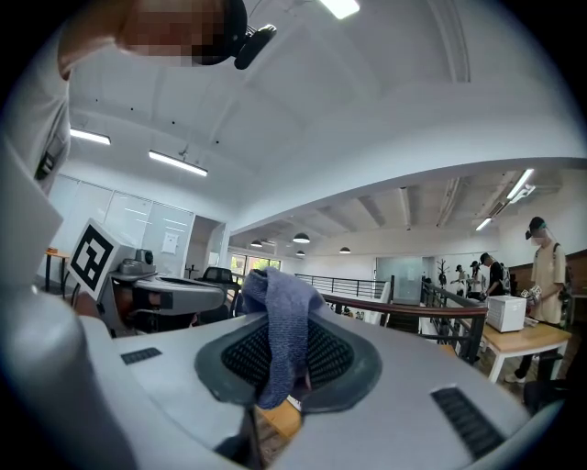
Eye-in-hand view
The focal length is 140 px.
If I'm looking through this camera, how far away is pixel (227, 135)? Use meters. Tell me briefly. Looks like 2.29 metres.
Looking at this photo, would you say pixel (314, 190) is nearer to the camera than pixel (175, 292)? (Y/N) N
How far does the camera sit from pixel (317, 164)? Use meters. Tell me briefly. Around 1.91 metres.
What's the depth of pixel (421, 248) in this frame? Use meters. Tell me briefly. Close to 4.50 metres.
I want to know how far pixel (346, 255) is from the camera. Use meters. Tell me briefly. Close to 6.72 metres.
